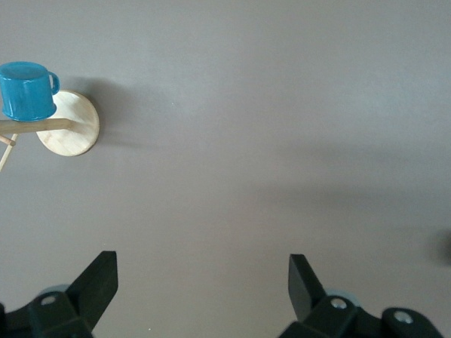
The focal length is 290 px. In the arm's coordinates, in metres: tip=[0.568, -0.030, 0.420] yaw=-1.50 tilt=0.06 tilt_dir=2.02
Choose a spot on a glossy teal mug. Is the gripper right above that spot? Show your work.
Glossy teal mug: pixel (26, 91)
Spot straight below the gripper: (229, 167)
Error right in the image ≈ -0.293 m
Error up in the image ≈ 0.140 m
Image right, in the arm's axes = (cos(yaw), sin(yaw)) = (cos(-1.50), sin(-1.50)) = (0.071, -0.997)
Image up, in the arm's axes = (-sin(yaw), cos(yaw)) = (0.997, 0.071)
Move = error right × image right + error up × image up = -0.293 × (0.071, -0.997) + 0.140 × (0.997, 0.071) = (0.119, 0.302) m
Target = tip + move = (0.568, -0.030) + (0.119, 0.302) = (0.687, 0.272) m
Distance to move = √(0.119² + 0.302²) = 0.325 m
Lined up (within 0.02 m)? 0.325 ≥ 0.02, so no
